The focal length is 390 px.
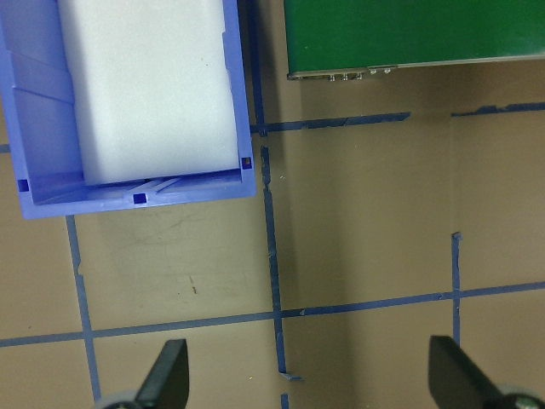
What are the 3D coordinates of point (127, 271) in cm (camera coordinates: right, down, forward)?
(-18.4, 8.2, 48.9)

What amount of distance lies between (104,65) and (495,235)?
1.688 feet

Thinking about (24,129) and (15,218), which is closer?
(24,129)

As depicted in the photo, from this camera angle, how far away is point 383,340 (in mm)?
524

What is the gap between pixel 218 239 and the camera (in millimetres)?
490

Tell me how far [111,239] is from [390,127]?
368mm

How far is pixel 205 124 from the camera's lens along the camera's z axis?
0.44 m

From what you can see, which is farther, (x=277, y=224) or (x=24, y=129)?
(x=277, y=224)

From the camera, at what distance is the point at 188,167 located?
1.455 ft

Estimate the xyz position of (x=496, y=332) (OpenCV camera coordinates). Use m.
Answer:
(0.298, 0.173, 0.532)

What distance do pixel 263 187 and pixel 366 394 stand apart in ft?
1.03

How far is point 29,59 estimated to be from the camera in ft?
1.14

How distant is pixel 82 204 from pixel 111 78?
161 millimetres

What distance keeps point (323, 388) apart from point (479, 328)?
0.23 metres

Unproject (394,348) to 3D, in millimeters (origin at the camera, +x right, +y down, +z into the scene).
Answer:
(159, 192, 526)

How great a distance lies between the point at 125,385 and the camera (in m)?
0.51

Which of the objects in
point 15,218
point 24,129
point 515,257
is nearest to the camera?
point 24,129

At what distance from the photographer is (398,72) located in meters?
0.47

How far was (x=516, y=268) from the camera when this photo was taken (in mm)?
521

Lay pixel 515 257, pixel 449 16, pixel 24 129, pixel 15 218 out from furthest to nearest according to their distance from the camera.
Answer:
1. pixel 515 257
2. pixel 15 218
3. pixel 449 16
4. pixel 24 129

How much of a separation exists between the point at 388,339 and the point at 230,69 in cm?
39.8

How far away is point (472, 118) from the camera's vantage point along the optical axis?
1.602 feet
